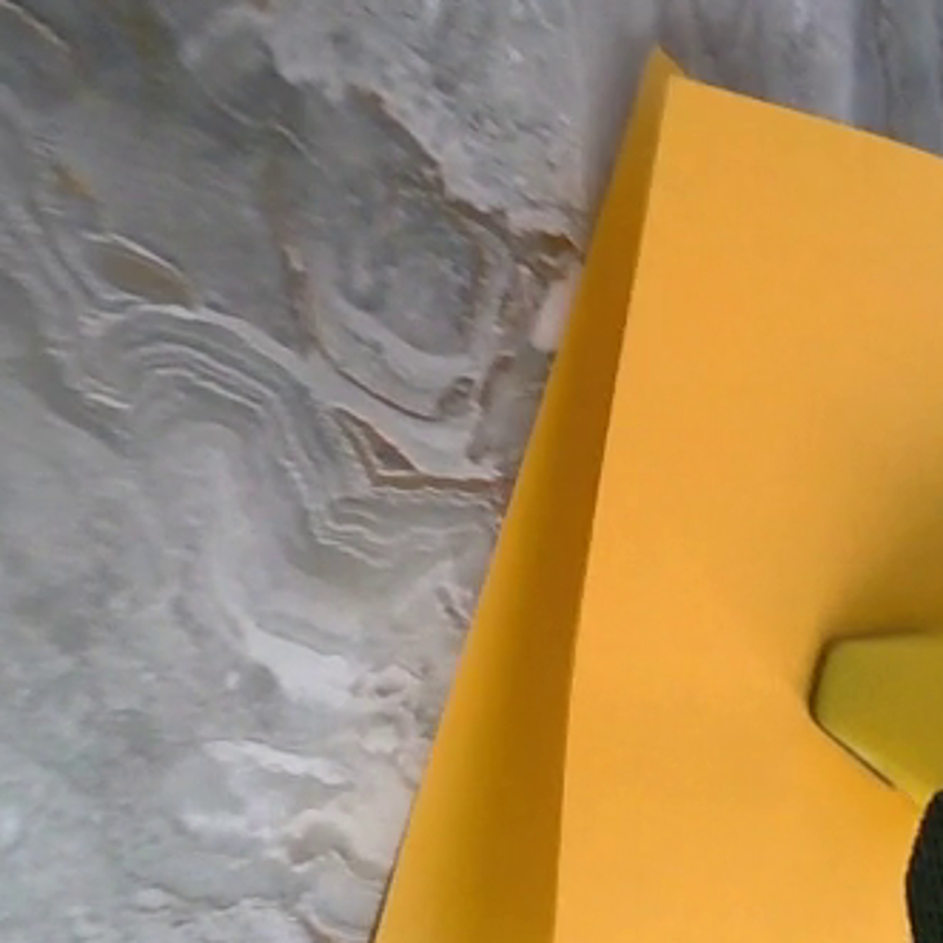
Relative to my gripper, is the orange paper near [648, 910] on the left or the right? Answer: right
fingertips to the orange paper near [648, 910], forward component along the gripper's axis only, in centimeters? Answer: 6.4
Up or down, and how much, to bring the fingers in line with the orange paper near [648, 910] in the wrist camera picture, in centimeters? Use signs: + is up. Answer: -8.0
